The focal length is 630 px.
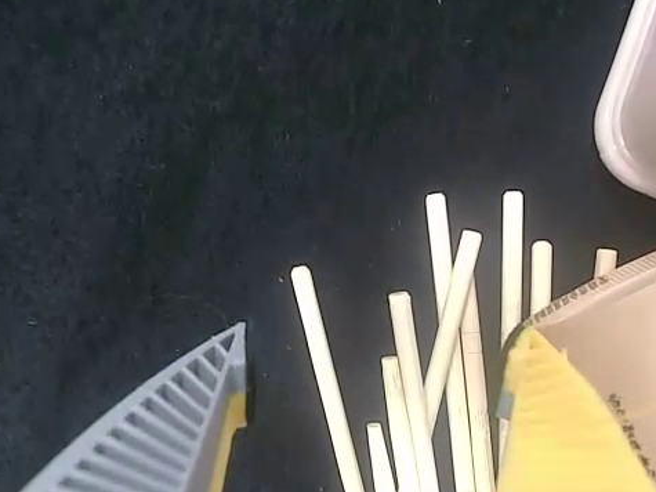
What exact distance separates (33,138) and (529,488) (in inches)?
6.46

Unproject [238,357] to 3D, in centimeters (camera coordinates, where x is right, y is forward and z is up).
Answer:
(-1.7, 12.1, -2.2)

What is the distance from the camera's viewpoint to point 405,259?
7.41 inches

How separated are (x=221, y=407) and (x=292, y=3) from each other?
12.9cm

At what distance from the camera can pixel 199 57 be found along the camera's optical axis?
18.8cm

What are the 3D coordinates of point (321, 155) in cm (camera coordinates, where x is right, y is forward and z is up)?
(-0.2, 18.8, 2.7)

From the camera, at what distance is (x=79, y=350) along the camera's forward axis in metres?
0.183

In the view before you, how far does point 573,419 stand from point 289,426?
100 mm

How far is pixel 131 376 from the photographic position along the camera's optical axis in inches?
7.21

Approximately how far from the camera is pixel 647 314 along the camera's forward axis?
0.436 ft

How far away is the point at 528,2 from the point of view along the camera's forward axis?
19.2 cm

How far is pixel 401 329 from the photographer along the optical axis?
7.32 inches

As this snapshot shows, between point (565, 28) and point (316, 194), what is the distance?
90 mm

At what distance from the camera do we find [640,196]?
7.55 inches

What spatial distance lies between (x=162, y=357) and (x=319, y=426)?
0.166ft

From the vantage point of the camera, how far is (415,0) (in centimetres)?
19.1

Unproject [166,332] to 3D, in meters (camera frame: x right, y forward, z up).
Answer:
(-0.048, 0.184, -0.025)

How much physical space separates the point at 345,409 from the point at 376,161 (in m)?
0.075
